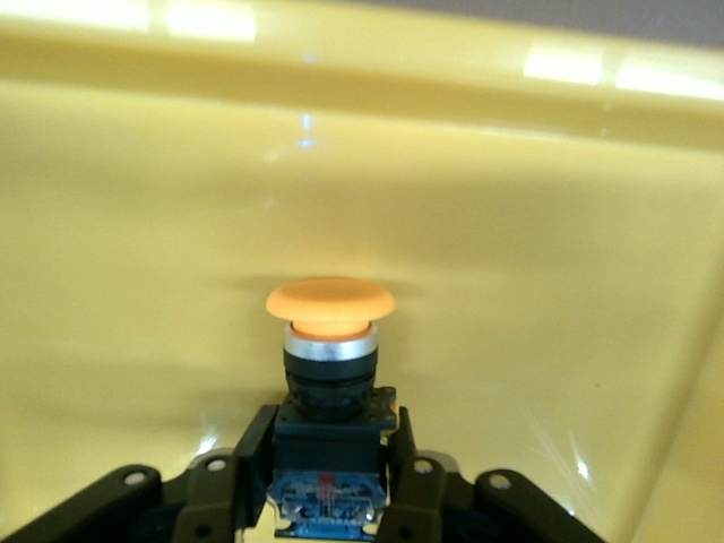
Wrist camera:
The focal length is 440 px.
nearest to cam (point (359, 152)|point (611, 276)): point (359, 152)
point (201, 126) depth value: 136mm
which nearer point (255, 335) or the yellow button: the yellow button
